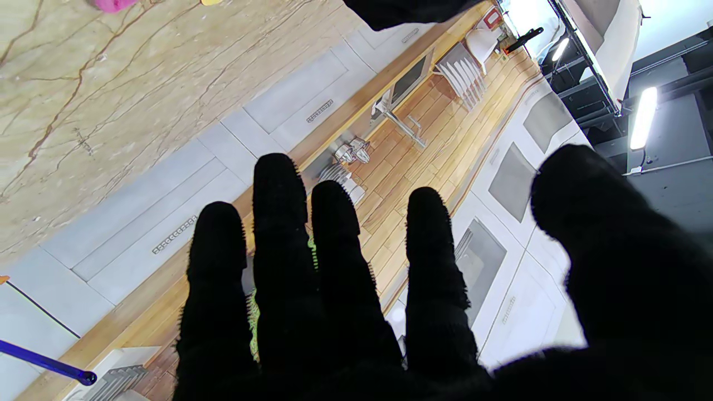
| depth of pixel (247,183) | 53.8 cm |
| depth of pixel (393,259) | 60.3 cm |
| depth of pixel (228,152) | 53.3 cm |
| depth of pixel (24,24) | 14.7 cm |
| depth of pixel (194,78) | 32.4 cm |
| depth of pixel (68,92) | 20.7 cm |
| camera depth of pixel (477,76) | 84.7 cm |
